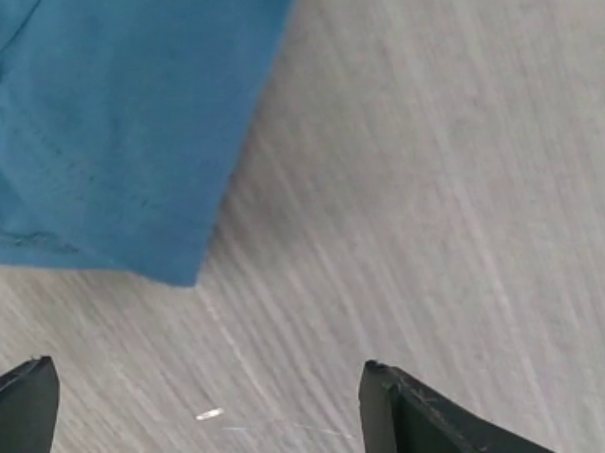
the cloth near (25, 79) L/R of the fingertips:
left
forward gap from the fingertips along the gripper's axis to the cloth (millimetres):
60
